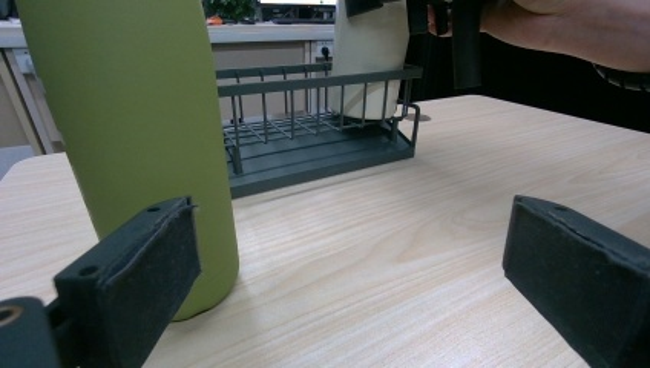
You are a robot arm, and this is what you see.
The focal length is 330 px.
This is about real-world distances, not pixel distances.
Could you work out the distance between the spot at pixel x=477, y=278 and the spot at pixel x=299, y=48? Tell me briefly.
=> ~163cm
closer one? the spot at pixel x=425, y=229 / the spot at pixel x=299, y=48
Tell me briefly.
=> The spot at pixel x=425, y=229, by the look of it.
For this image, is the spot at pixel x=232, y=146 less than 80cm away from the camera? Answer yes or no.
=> yes
